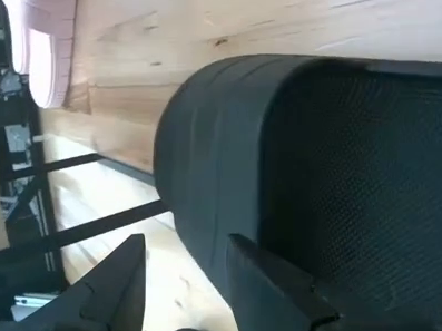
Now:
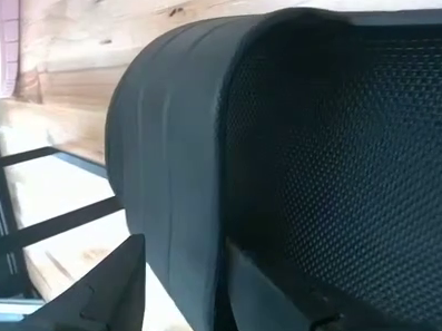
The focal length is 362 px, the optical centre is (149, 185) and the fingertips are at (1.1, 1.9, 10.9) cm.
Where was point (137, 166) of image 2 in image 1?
[185, 175]
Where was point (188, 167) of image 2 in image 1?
[232, 175]
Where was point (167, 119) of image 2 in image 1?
[216, 137]
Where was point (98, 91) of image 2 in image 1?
[145, 106]
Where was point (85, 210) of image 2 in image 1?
[127, 212]
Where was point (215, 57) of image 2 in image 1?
[260, 89]
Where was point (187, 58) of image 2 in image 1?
[236, 88]
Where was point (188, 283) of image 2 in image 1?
[225, 279]
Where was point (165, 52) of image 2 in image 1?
[216, 82]
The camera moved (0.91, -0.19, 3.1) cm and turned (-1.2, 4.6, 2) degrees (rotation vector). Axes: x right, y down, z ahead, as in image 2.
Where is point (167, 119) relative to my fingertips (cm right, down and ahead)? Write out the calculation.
In image 1: (216, 137)
Lens distortion: small
Without the rotation = (216, 137) rotated by (1.2, -4.6, -2) degrees = (185, 128)
Shift in x = 185 - 167 = 18 px
Pixels from centre = 185 - 149 = 36 px
Depth = (focal length * move right - pixels from centre * move ahead) / shift = (362 * 0.91 - 36 * 3.1) / 18 = (329.42 - 111.6) / 18 = 217.82 / 18 = 12.1 cm
Right of the camera = (x - centre x) * depth / focal length = (167 - 149) * 12.1 / 362 = 0.6 cm
Down from the camera = (y - centre y) * depth / focal length = (119 - 185) * 12.1 / 362 = -2.2 cm
Offset = (right, down, depth) - fingertips = (0.6, -2.2, 12.1) - (1.1, 1.9, 10.9) = (-0.5, -4.1, 1.2) cm
Between the fingers? no
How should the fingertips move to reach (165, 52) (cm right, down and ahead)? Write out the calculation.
In image 1: (216, 82)
Lens distortion: small
Without the rotation = (216, 82) rotated by (1.2, -4.6, -2) degrees = (183, 73)
Shift in y = 73 - 52 = 21 px
Pixels from centre = 73 - 185 = -112 px
Depth = (focal length * move down - pixels from centre * move ahead) / shift = (362 * (-0.19) - (-112) * 3.1) / 21 = (-68.78 - (-347.2)) / 21 = 278.42 / 21 = 13.3 cm
Right of the camera = (x - centre x) * depth / focal length = (165 - 149) * 13.3 / 362 = 0.6 cm
Down from the camera = (y - centre y) * depth / focal length = (52 - 185) * 13.3 / 362 = -4.9 cm
Offset = (right, down, depth) - fingertips = (0.6, -4.9, 13.3) - (1.1, 1.9, 10.9) = (-0.5, -6.8, 2.4) cm
Between the fingers? no
